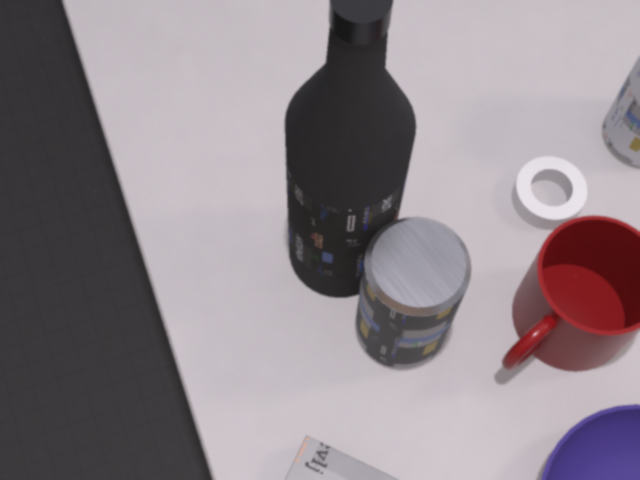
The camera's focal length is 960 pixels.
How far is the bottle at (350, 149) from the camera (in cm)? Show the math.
Real size ~ 7.2 cm
Edges: (285, 149), (412, 149)
Size in the image = 412 - 285 = 127 px
Depth = focal length * real size / size in the image = 960 * 7.2 / 127 = 54.4 cm
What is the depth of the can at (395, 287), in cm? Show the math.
Real size ~ 6.1 cm
Edges: (362, 276), (457, 308)
Size in the image = sqrt((457 - 362)**2 + (308 - 276)**2) = 100 px
Depth = focal length * real size / size in the image = 960 * 6.1 / 100 = 58.6 cm
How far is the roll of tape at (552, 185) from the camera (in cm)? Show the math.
Real size ~ 5.6 cm
Edges: (533, 225), (565, 160)
Size in the image = sqrt((565 - 533)**2 + (225 - 160)**2) = 72 px
Depth = focal length * real size / size in the image = 960 * 5.6 / 72 = 74.7 cm
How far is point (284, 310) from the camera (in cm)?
70.2
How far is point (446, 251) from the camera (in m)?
0.59
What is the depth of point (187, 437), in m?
1.43
